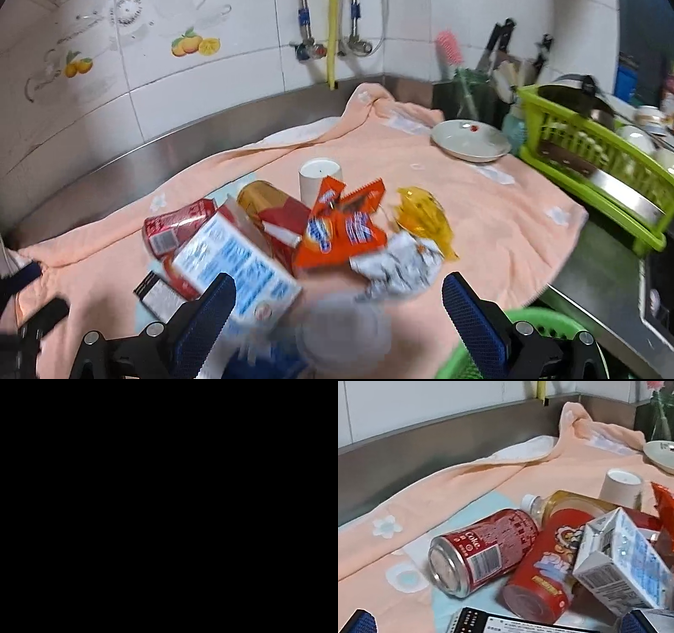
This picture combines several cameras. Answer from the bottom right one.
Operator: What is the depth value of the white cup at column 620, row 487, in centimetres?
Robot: From where the picture was taken, the white cup at column 620, row 487 is about 35.9 cm away.
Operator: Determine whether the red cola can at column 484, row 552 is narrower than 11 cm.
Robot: yes
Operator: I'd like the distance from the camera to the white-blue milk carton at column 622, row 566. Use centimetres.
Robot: The camera sees the white-blue milk carton at column 622, row 566 at a depth of 21.8 cm.
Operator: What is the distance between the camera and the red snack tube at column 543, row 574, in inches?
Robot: From the lens, the red snack tube at column 543, row 574 is about 10.0 in away.
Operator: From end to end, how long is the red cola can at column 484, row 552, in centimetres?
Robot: The actual length of the red cola can at column 484, row 552 is close to 11.8 cm.
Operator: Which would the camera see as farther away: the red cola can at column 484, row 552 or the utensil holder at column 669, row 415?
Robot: Of the red cola can at column 484, row 552 and the utensil holder at column 669, row 415, the more remote from the camera is the utensil holder.
